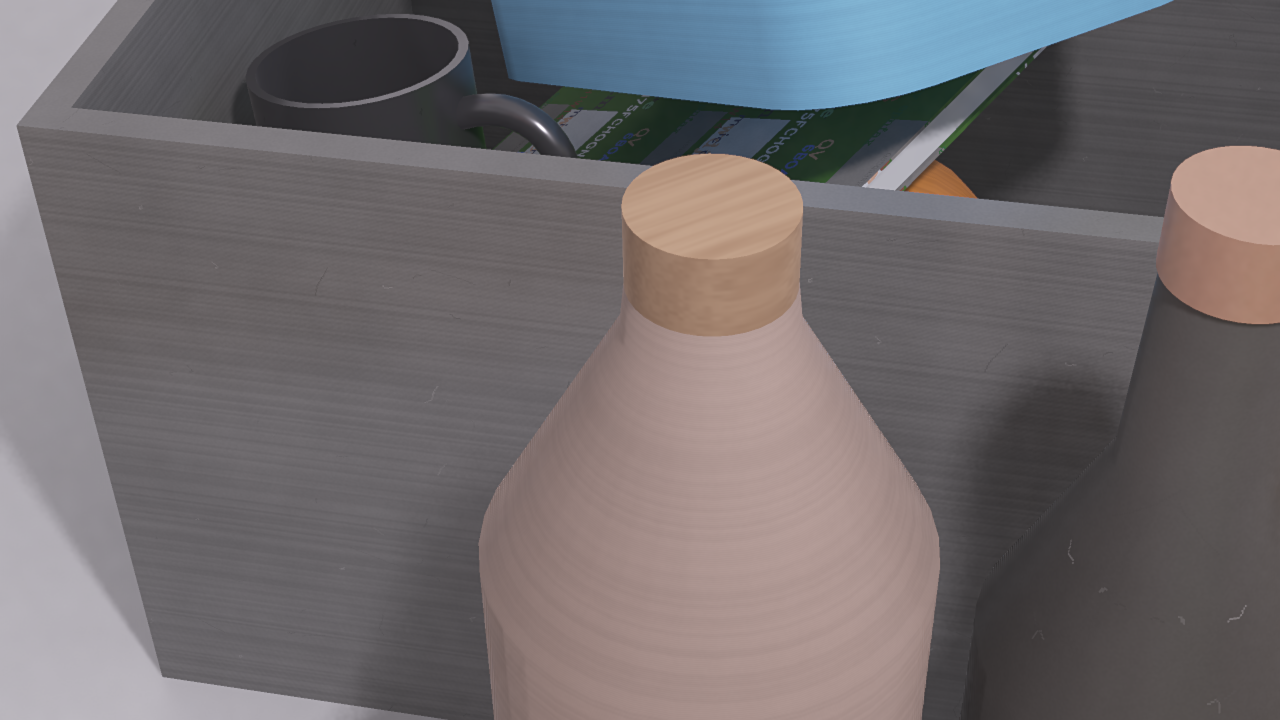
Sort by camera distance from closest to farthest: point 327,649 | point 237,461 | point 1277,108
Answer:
point 237,461 → point 327,649 → point 1277,108

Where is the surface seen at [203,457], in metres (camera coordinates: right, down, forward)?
(-0.130, 0.029, 0.574)

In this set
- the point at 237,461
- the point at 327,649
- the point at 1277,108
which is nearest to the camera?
the point at 237,461

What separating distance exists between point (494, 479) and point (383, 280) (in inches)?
2.90

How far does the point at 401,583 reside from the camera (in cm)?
59.3

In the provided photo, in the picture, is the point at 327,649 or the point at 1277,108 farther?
the point at 1277,108

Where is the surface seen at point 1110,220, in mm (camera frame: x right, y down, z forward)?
(114, -34, 466)

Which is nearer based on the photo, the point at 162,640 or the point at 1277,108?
the point at 162,640

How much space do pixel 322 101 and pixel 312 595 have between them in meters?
0.16

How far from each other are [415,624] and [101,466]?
187mm

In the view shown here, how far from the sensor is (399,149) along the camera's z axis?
495 millimetres

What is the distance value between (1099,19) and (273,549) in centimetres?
29.1

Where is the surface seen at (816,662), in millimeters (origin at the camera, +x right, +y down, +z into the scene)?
(31, 53, 336)

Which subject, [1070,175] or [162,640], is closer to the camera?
[162,640]

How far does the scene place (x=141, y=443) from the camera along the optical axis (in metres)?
0.57

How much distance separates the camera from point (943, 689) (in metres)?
0.57

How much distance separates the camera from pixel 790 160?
58.8 centimetres

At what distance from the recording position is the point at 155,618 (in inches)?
24.72

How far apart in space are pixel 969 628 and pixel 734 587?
243 millimetres

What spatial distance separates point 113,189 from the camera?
1.685ft

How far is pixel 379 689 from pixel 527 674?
0.29 m

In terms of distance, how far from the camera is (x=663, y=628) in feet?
1.09

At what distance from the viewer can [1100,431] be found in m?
0.50
